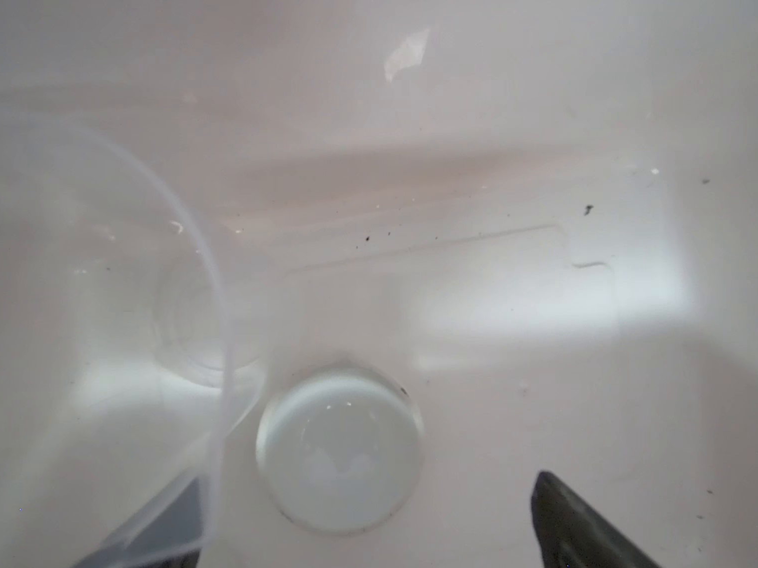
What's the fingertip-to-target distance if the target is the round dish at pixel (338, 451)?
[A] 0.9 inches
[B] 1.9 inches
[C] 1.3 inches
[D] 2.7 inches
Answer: [B] 1.9 inches
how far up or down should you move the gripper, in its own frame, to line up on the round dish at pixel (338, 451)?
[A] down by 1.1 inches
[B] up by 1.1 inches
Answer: [A] down by 1.1 inches
